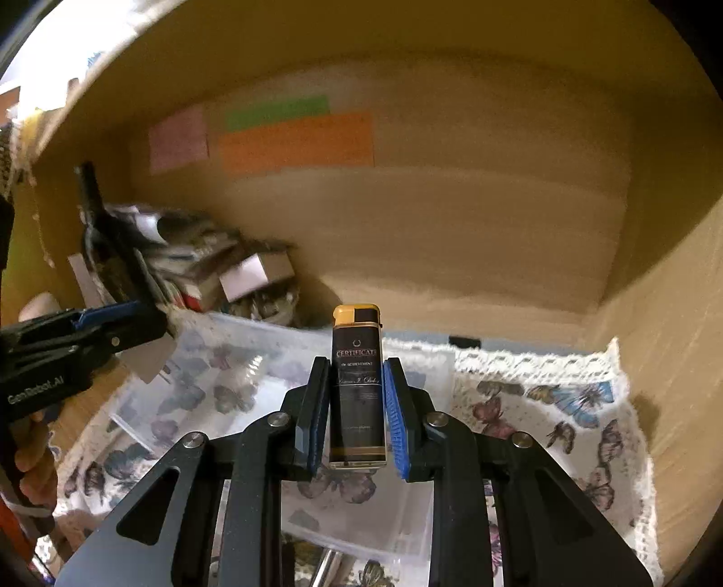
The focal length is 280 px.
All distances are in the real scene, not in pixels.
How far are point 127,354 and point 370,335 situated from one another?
14.5cm

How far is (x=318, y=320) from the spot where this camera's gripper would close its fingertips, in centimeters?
26.4

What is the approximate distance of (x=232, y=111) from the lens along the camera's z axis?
0.279 meters

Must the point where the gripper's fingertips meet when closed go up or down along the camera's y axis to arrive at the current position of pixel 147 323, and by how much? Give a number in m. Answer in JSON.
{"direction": "up", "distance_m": 0.023}

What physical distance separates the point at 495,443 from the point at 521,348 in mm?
266

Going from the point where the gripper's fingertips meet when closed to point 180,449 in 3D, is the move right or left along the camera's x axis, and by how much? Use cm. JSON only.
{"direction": "left", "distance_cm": 5.0}

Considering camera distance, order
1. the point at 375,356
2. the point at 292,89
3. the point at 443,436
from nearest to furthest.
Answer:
1. the point at 443,436
2. the point at 375,356
3. the point at 292,89

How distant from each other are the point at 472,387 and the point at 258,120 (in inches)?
15.82

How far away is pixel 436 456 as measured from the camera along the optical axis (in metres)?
0.068

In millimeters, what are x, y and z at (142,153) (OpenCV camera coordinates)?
(-381, -262, 340)

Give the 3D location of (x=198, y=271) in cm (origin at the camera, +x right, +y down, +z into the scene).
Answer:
(-19.1, -3.5, 30.2)

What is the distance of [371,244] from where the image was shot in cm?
33.8

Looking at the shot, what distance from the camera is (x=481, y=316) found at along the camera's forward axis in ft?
1.127

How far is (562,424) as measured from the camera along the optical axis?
0.671 feet

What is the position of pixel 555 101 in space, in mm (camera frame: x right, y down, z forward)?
(209, -207, 176)

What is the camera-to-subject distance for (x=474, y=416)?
23.6 cm

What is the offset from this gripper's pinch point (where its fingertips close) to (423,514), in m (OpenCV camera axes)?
(0.052, 0.131, 0.035)

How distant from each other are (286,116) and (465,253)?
0.887ft

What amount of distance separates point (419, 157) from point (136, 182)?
1.649ft

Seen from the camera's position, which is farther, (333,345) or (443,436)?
(333,345)

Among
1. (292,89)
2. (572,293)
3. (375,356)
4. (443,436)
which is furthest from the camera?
(572,293)

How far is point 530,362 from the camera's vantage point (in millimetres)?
265

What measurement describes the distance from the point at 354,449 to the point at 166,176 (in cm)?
48.8

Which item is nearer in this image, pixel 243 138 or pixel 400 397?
pixel 400 397

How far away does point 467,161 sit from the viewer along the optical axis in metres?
0.252

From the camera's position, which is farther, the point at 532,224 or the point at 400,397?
the point at 532,224

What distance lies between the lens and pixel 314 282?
15.31 inches
